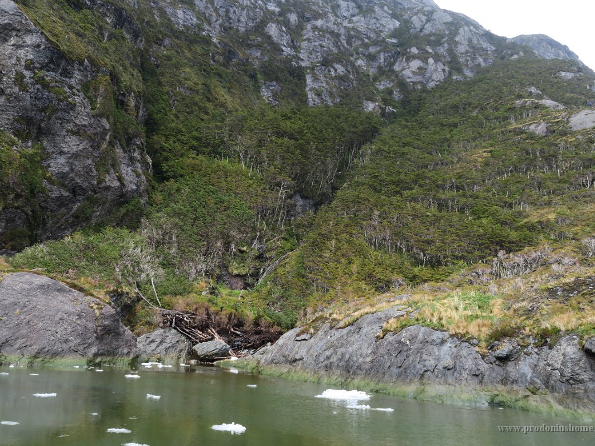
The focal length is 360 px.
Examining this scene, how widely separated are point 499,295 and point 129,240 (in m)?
39.6

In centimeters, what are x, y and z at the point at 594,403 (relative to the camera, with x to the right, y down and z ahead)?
(928, 564, 1164)

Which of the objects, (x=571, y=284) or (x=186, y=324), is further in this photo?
(x=186, y=324)

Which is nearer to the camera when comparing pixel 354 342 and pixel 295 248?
pixel 354 342

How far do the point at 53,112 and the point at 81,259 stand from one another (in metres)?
22.4

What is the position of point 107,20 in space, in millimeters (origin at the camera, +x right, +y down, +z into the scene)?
(-39697, -42274, 74007)

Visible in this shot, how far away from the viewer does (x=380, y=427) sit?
1042 cm

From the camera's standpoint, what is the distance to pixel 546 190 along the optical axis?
242 ft

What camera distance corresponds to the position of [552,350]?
13.5m

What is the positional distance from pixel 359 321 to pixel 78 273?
26.4 m

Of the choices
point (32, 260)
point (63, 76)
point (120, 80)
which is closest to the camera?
point (32, 260)

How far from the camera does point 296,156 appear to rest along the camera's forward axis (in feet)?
248

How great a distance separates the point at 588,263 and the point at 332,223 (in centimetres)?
3539

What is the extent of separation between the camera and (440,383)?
15617mm

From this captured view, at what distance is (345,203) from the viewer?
67.6 metres

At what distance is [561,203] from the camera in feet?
219

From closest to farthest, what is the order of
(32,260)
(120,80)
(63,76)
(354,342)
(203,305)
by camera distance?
1. (354,342)
2. (32,260)
3. (203,305)
4. (63,76)
5. (120,80)

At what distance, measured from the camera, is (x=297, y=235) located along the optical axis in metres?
66.5

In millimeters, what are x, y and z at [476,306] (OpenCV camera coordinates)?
(9039, 4247, 18631)

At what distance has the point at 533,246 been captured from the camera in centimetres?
4924

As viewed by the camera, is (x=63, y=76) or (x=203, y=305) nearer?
(x=203, y=305)

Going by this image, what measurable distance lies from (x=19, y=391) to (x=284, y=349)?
16018mm

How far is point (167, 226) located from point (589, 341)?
48048 millimetres
